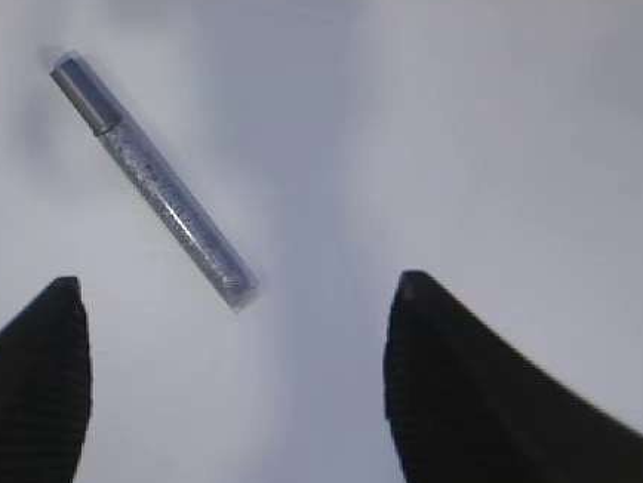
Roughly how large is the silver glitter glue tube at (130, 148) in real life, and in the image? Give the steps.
Actual span ≈ 13.2 cm
Edge pixels: (61, 60), (250, 301)
Apparent span = √((250 − 61)² + (301 − 60)²) = 306 px
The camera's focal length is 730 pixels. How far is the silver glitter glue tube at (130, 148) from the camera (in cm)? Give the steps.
Depth = focal length × actual span / apparent span = 730 × 13.2 / 306 = 31.5 cm
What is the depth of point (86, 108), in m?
0.295
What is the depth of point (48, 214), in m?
0.311
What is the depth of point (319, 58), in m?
0.313
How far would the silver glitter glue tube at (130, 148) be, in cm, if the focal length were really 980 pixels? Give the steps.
Depth = focal length × actual span / apparent span = 980 × 13.2 / 306 = 42.3 cm
